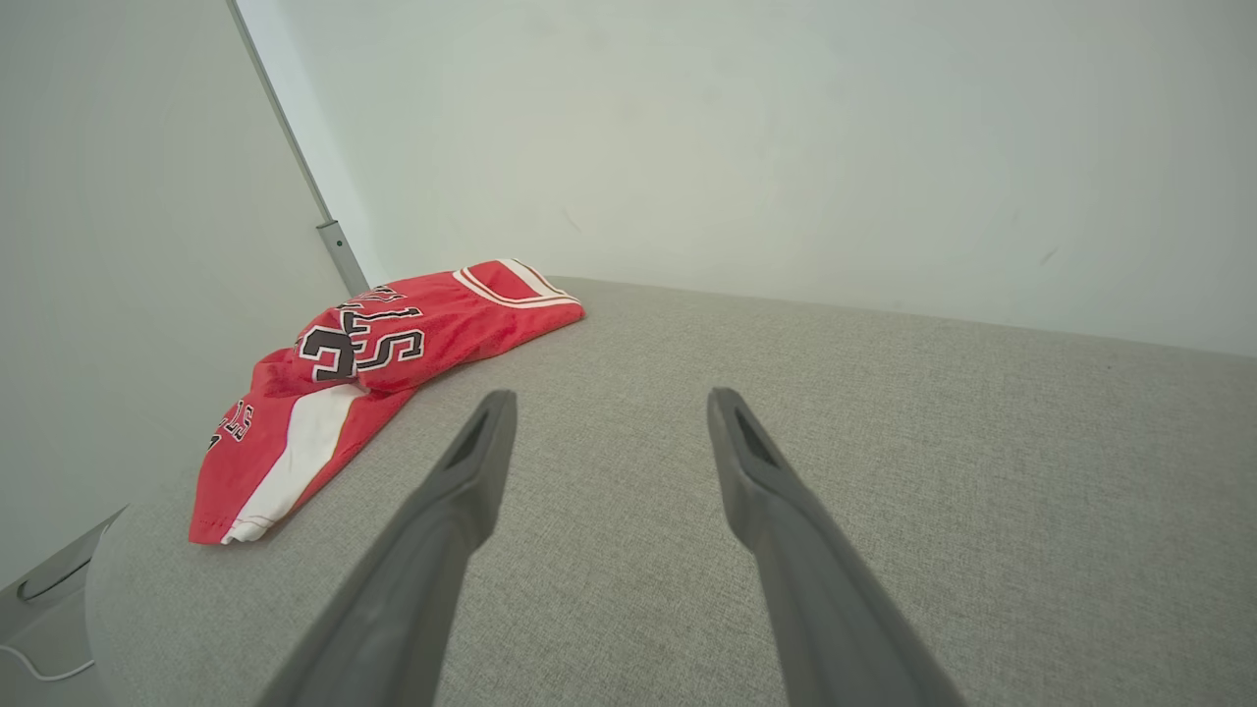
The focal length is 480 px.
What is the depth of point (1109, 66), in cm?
34.4
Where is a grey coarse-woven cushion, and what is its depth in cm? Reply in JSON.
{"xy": [1023, 460], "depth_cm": 22.1}
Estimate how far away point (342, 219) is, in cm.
99.9
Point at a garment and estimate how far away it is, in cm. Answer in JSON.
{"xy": [429, 322], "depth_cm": 37.8}
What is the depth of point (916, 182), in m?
0.455
